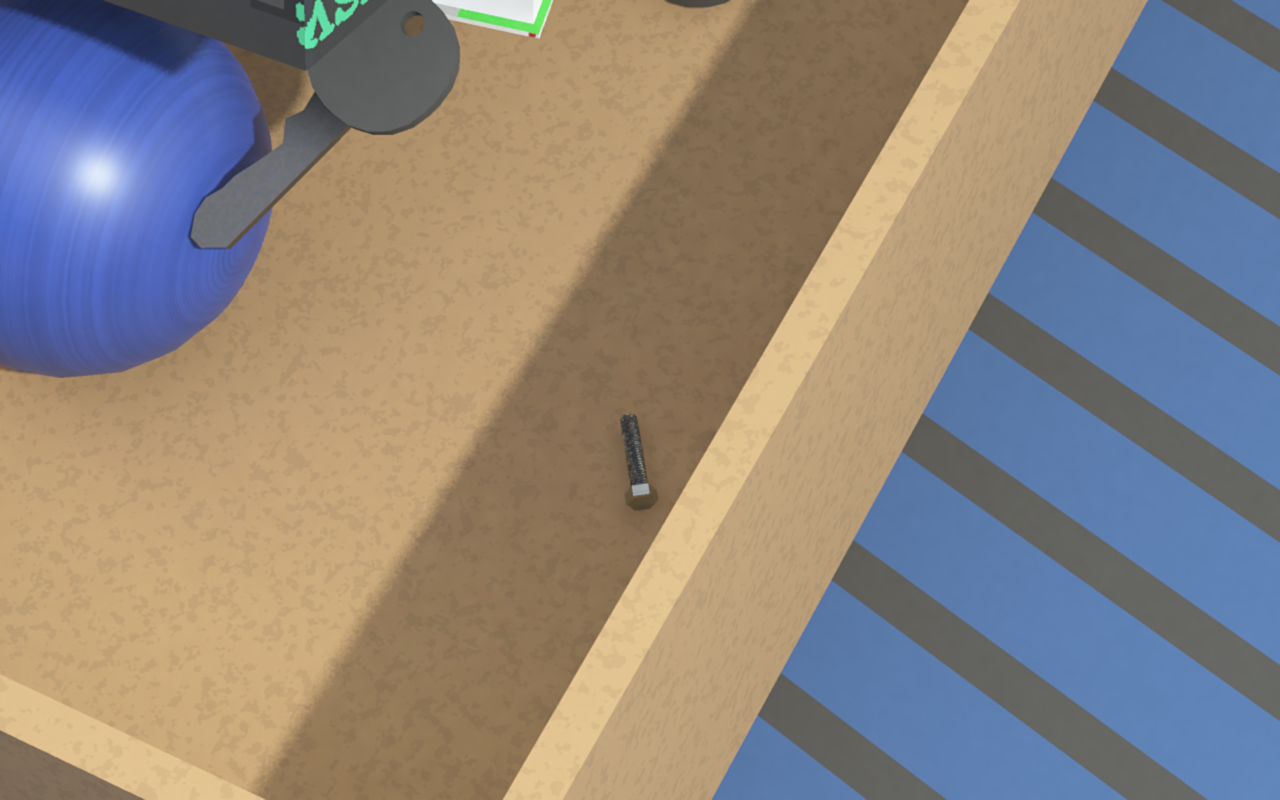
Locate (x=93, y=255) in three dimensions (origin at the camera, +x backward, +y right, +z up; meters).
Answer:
(-0.478, -0.085, 0.022)

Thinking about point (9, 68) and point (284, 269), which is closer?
point (9, 68)

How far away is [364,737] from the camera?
48.6 centimetres

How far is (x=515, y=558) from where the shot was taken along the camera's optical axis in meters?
0.50

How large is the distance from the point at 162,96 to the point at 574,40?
101 mm

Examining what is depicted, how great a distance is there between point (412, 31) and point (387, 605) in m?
0.12

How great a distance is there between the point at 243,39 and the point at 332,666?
0.373 feet

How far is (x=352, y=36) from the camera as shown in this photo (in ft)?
1.58

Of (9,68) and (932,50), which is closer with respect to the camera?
(9,68)

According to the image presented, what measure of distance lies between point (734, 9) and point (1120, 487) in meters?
0.12

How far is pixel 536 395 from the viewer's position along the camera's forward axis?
518 millimetres

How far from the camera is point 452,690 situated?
1.606ft

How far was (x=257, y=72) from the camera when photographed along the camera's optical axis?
0.56 metres

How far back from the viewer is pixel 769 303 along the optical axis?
0.53 metres

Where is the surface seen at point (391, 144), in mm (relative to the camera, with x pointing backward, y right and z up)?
(-548, -44, 46)

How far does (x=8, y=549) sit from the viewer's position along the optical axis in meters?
0.51

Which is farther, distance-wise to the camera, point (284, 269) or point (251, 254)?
point (284, 269)

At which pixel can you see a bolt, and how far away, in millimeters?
[636,466], 506 millimeters
